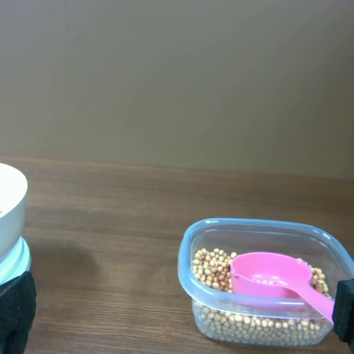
I need to know whether the container located at (272, 226) is less than 10 cm from the hand's fingertips. True or false? Answer: false
What is the depth value of the scoop located at (272, 273)? Answer: 31.9 cm
left/right distance from the fingertips to the scoop located at (272, 273) Answer: right by 8.1 cm
